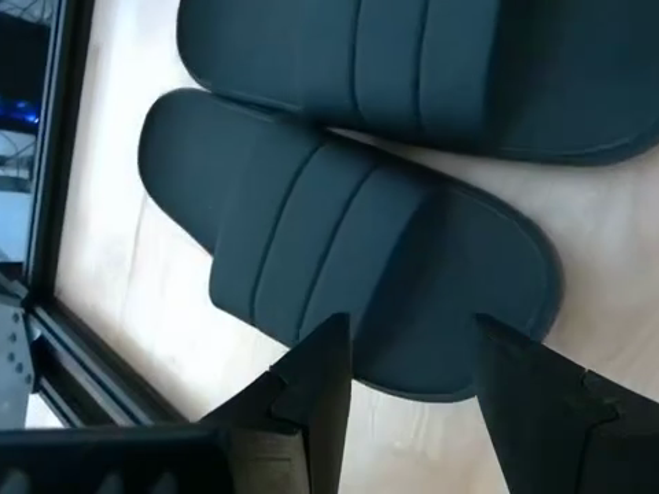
Query: From where this photo was taken, how far away is the spot at pixel (x=143, y=95)?
A) 33 cm
B) 11 cm
C) 19 cm
Result: A
Query: I'm trying to figure out how much farther back the spot at pixel (x=188, y=177) is than the spot at pixel (x=379, y=199). Any idea?
A) 28 cm
B) 5 cm
C) 9 cm
D) 16 cm
Result: C
Query: need distance the spot at pixel (x=205, y=39) to the spot at pixel (x=41, y=386)
A) 16 cm
B) 34 cm
C) 3 cm
D) 7 cm
Result: B
